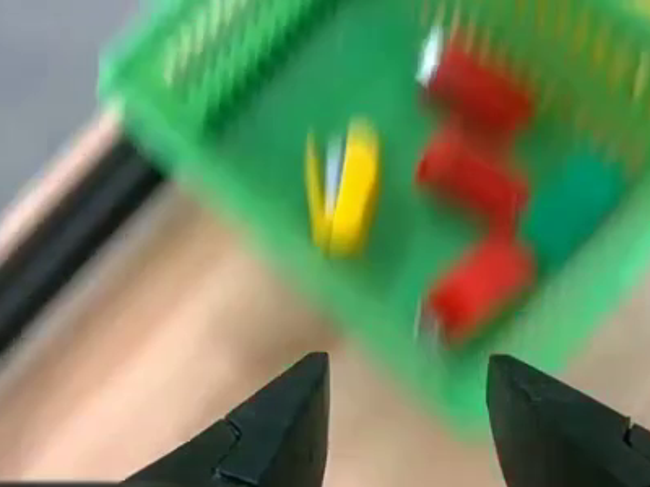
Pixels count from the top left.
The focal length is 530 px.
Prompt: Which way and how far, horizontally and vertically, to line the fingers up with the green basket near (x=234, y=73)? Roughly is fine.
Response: 6 centimetres left / 7 centimetres up

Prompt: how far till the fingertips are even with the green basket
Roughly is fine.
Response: 10 centimetres

